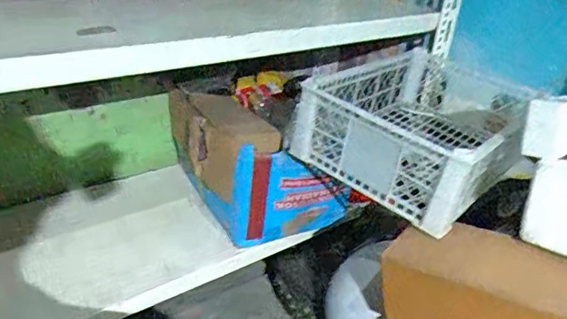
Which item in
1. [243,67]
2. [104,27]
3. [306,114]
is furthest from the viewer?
[243,67]

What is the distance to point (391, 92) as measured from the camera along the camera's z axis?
41.44 inches

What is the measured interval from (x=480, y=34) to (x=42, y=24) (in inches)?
34.84

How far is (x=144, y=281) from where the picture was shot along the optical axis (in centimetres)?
87.7

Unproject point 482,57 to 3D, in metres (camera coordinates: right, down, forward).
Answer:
(0.441, -0.227, 1.051)

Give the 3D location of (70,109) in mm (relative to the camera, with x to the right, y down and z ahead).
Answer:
(-450, -105, 1002)

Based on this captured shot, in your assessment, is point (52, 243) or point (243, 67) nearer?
point (52, 243)

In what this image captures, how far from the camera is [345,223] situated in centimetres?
111.6

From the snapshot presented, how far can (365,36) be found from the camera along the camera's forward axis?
0.99 meters

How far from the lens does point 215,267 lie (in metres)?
0.95

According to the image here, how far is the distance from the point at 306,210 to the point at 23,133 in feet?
2.01

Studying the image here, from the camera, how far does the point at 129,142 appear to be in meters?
1.13

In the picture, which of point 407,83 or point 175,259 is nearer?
point 175,259

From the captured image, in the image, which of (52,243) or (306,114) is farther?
(52,243)

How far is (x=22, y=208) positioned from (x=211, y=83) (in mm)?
475

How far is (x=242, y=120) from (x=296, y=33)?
0.849 ft

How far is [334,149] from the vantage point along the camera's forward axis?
0.84 m

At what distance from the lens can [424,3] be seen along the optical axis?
48.73 inches

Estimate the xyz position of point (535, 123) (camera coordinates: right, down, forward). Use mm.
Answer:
(356, -51, 669)

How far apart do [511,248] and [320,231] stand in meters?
0.49

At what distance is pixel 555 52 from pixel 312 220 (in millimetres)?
613

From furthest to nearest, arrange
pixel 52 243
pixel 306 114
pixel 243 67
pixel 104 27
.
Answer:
pixel 243 67, pixel 52 243, pixel 306 114, pixel 104 27

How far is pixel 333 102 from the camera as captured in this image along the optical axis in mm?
825
